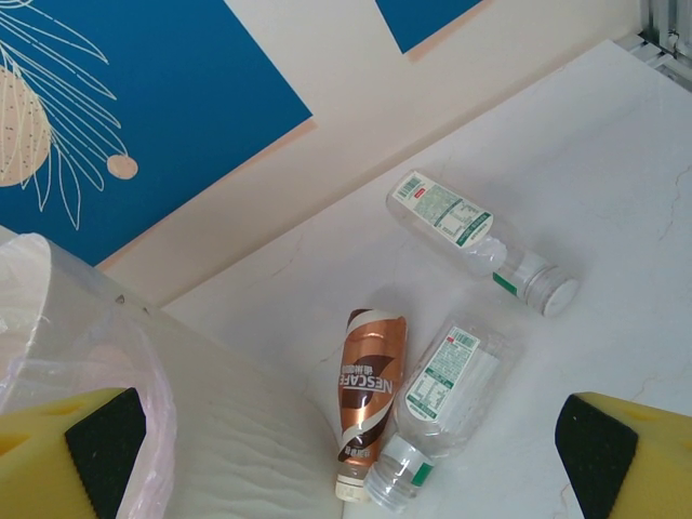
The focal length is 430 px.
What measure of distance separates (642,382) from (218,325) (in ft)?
1.63

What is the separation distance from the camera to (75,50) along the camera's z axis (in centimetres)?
41.9

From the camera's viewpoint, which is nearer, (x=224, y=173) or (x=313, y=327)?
(x=313, y=327)

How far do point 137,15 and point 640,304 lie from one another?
0.52m

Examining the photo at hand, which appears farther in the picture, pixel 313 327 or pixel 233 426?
pixel 313 327

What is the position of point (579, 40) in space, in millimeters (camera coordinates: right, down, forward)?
(280, -260, 500)

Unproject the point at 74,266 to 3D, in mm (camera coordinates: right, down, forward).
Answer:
(-148, 4, 231)

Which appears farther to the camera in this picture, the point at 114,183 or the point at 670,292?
the point at 114,183

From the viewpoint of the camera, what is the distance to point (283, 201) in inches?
23.67

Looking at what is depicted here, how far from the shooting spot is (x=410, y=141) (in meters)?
0.56

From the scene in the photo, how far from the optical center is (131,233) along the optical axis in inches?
23.51

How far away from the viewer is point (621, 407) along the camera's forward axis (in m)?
0.08

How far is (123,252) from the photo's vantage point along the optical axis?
24.46 inches

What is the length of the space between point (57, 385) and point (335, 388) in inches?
11.80

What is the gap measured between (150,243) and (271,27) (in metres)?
0.35

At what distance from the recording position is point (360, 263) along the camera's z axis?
1.714ft

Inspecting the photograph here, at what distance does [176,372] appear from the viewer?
245 mm
